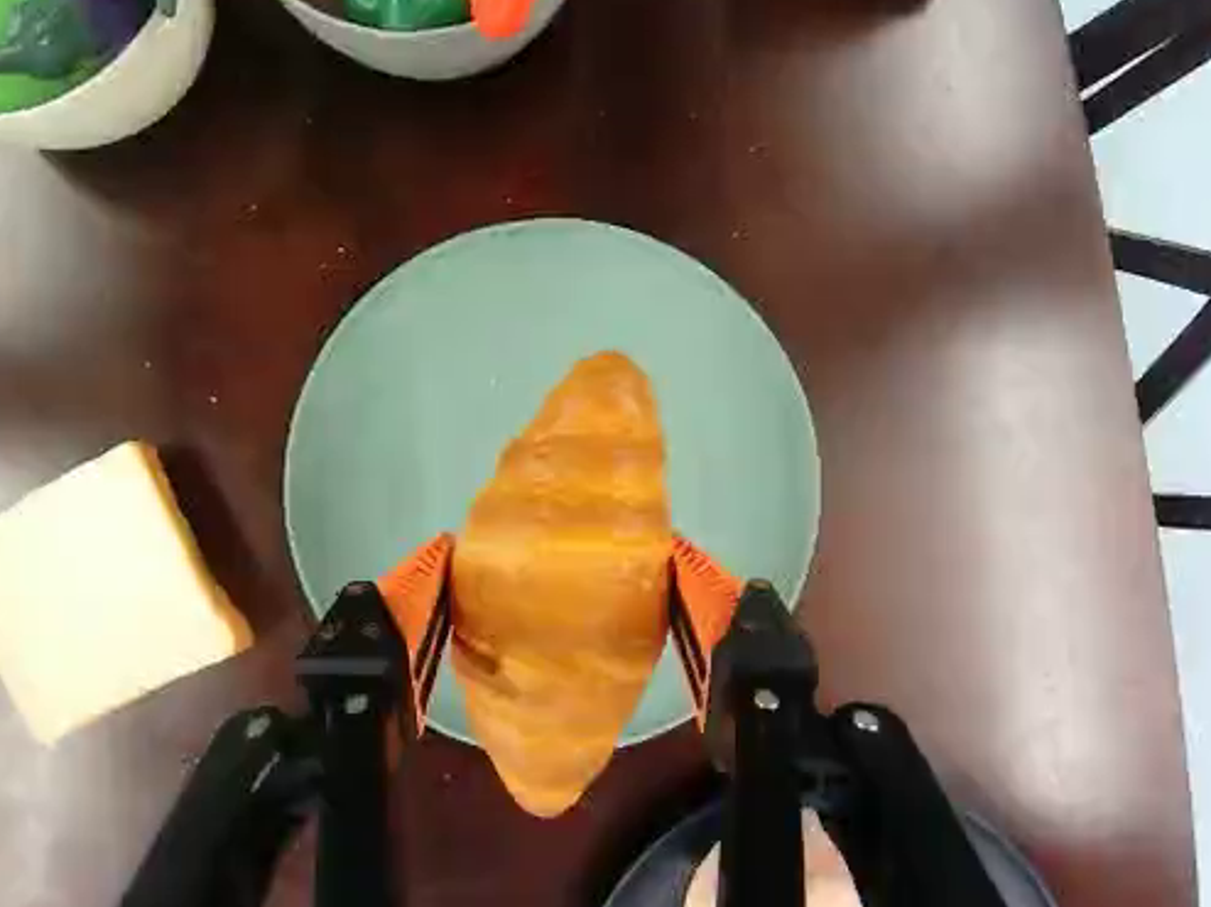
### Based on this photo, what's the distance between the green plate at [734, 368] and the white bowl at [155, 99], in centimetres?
30 centimetres.

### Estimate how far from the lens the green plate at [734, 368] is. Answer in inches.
11 inches.

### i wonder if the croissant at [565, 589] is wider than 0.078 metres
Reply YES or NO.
NO.

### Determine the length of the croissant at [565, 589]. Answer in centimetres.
13 centimetres.

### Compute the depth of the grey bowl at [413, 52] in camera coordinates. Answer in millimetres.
250 millimetres.

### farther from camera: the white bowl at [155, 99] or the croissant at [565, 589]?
The white bowl.

